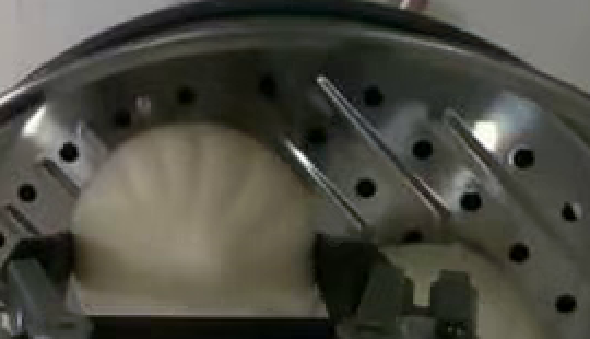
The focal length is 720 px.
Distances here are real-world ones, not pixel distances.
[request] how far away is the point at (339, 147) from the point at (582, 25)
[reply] 19.1 cm
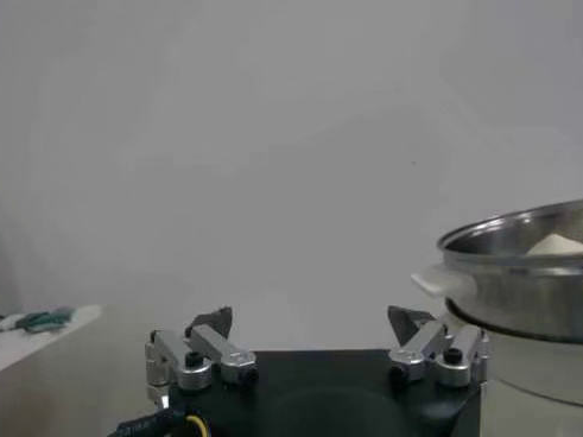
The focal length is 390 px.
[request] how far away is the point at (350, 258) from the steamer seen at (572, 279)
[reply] 42.8 cm
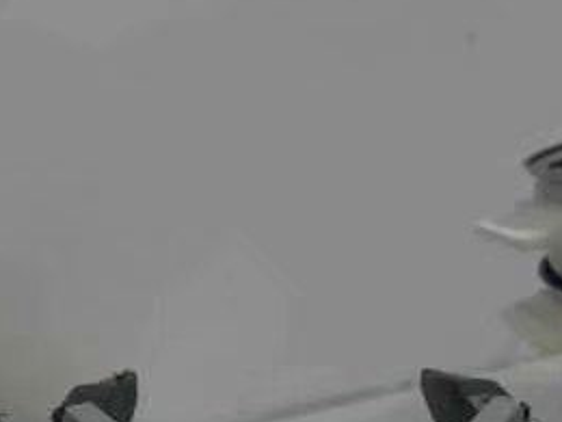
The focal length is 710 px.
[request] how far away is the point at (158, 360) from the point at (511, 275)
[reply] 36.5 cm
